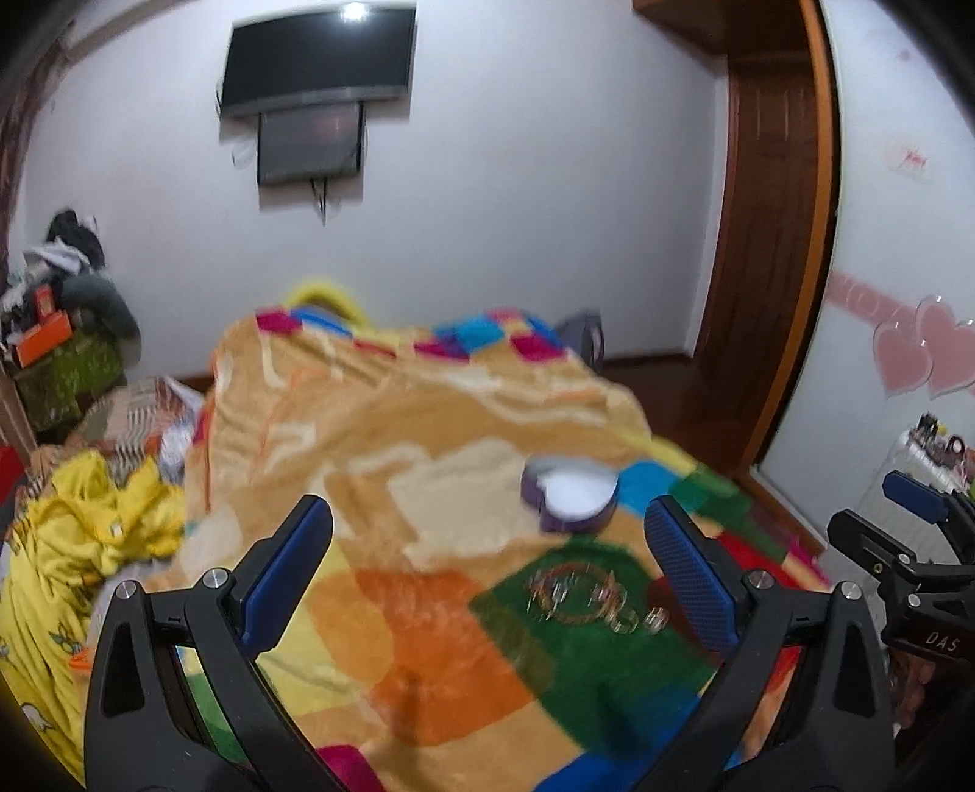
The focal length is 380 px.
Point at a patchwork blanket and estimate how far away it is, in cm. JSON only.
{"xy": [426, 616], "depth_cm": 21.8}
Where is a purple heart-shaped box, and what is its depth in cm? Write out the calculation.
Position in the image: (570, 497)
Opposite edges: (520, 493), (618, 498)
Apparent span = √((618 - 520)² + (498 - 493)²) = 98 px
True span ≈ 9.7 cm
Distance from the camera = focal length × true span / apparent span = 380 × 9.7 / 98 = 37.6 cm
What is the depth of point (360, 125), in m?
1.034
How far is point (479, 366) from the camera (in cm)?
81.9
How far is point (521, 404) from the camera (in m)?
0.523
